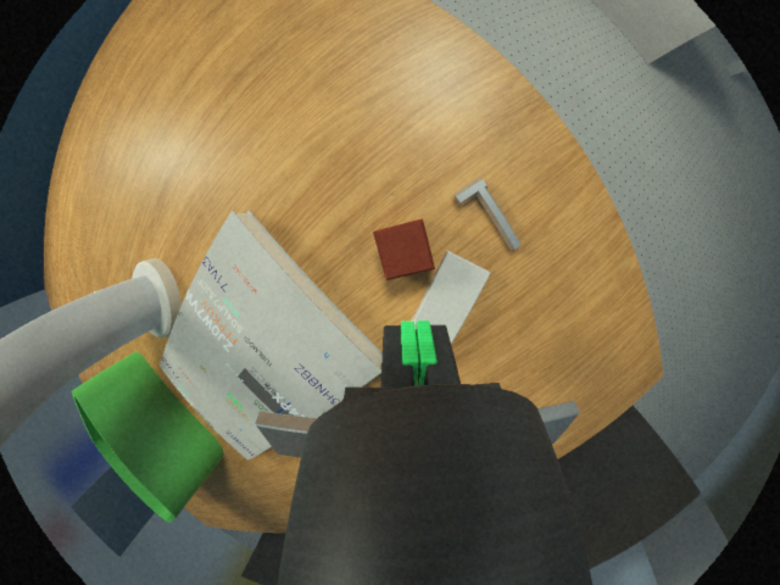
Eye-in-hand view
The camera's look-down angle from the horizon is 73°.
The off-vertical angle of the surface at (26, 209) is 0°.
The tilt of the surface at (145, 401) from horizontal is 90°.
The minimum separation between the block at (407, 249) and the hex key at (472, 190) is 2.6 centimeters.
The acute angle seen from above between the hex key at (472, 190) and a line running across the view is 54°.
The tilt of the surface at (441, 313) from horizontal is 0°.
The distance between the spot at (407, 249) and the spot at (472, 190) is 5.8 centimeters.
